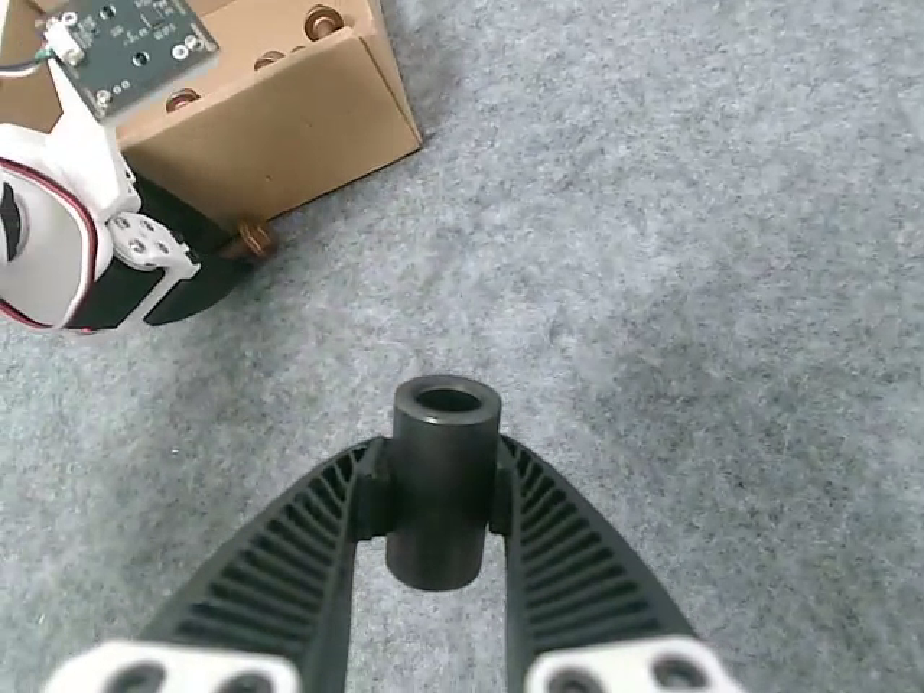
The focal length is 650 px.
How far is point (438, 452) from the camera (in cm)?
11.5
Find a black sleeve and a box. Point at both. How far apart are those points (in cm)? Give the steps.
Black sleeve: pixel (446, 511), depth ≈ 11.9 cm
Box: pixel (273, 121), depth ≈ 26.6 cm
Offset across the image ≈ 14.4 cm
Depth offset = 26.6 − 11.9 = 14.7 cm
Straight-line distance = √(offset across the image² + depth offset²) = √(14.4² + 14.7²) = 20.6 cm
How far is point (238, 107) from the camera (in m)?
0.256
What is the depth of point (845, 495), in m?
0.196
